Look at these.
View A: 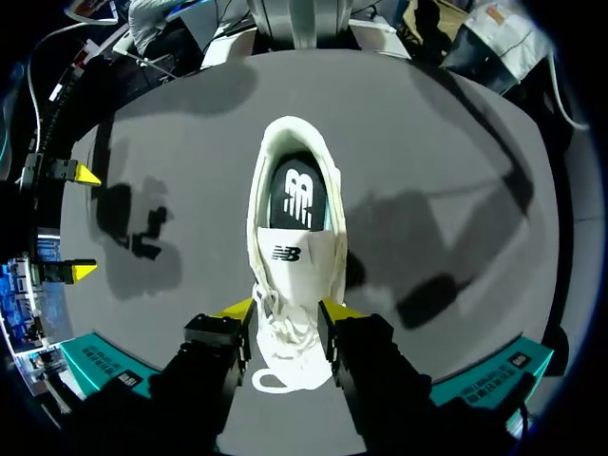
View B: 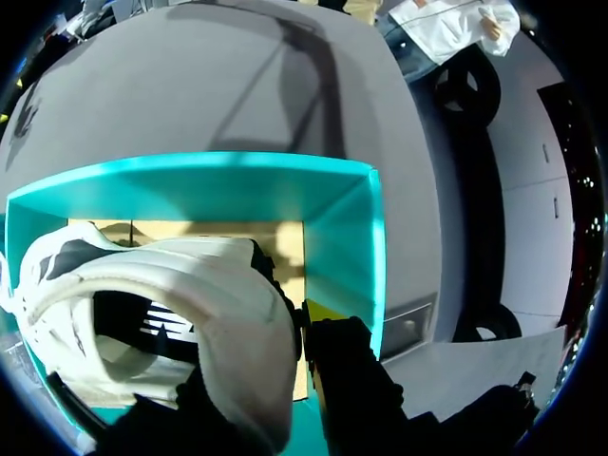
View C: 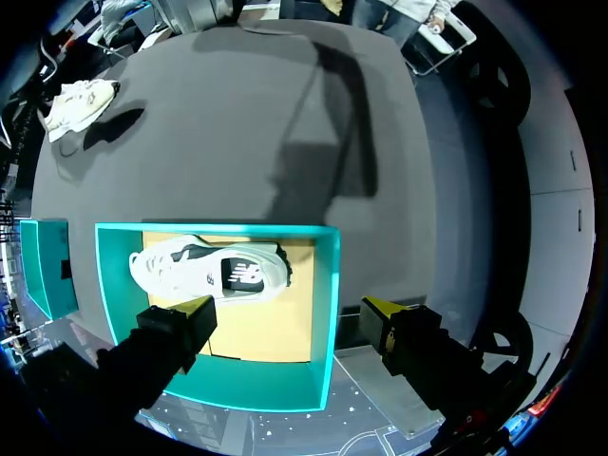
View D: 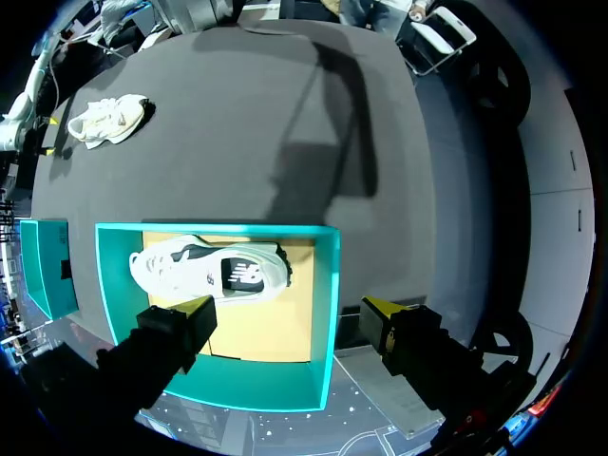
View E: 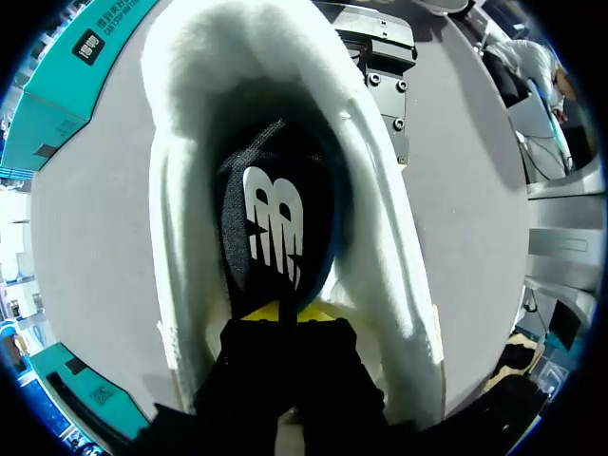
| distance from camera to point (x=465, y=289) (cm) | 13.9 |
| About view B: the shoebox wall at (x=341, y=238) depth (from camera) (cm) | 15.0 |
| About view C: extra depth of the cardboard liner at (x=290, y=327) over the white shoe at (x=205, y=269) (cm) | 10.4 |
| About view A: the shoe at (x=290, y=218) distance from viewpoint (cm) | 20.1 |
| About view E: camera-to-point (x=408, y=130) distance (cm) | 13.5 |
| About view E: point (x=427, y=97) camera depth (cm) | 13.4 |
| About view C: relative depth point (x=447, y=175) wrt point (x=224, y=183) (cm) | 76.5 |
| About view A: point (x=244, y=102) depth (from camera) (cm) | 26.8 |
